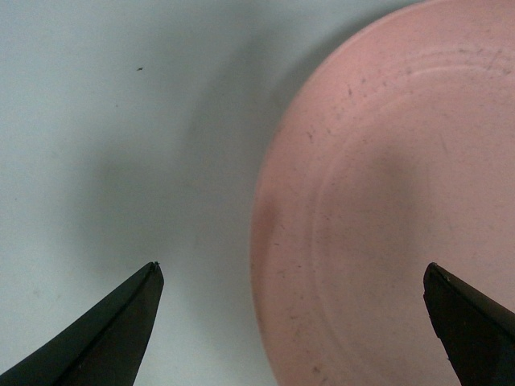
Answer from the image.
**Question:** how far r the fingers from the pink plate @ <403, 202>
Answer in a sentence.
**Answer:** Right now, the pink plate @ <403, 202> is 8.4 cm from the gripper tips.

